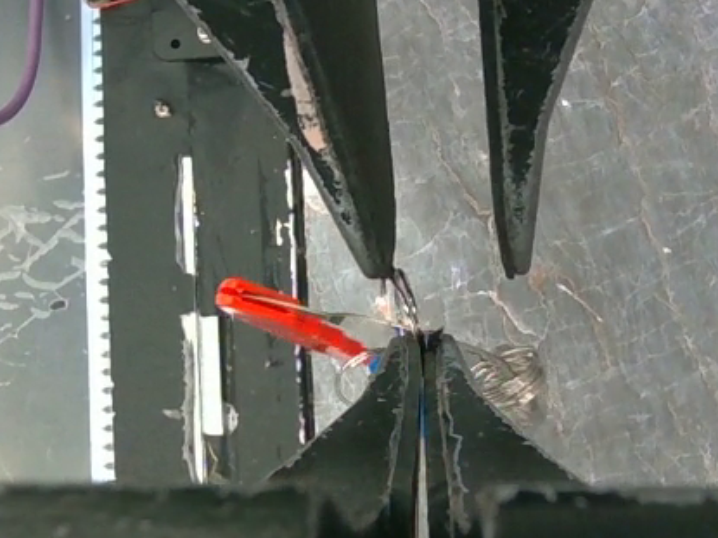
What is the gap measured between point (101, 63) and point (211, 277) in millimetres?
150

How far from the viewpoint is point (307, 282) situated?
452 millimetres

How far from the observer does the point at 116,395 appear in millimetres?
456

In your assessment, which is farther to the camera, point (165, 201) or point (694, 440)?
point (165, 201)

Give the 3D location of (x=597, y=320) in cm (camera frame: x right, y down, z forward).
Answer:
(13.9, 3.0, 42.3)

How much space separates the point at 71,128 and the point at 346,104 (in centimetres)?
39.9

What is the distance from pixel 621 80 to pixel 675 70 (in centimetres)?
3.2

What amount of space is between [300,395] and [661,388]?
0.687 feet

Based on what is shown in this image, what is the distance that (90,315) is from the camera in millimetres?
463

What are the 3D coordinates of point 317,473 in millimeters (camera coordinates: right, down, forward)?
(-4, 22, 81)

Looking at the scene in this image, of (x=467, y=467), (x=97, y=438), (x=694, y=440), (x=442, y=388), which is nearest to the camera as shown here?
(x=467, y=467)

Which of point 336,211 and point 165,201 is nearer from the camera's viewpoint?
point 336,211

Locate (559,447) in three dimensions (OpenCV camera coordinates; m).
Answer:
(0.116, 0.102, 0.420)

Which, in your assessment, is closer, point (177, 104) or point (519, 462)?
point (519, 462)

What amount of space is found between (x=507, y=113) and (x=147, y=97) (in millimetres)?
395

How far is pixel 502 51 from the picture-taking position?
0.101 metres

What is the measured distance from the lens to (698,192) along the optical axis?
0.420 meters

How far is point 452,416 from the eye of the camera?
0.322 ft

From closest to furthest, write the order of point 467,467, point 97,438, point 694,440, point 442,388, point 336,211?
1. point 467,467
2. point 442,388
3. point 336,211
4. point 694,440
5. point 97,438

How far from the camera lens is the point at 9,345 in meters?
0.468

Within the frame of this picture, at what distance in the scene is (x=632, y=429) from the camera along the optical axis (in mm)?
415

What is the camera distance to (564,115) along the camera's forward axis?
17.13 inches

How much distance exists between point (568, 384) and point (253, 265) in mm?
197
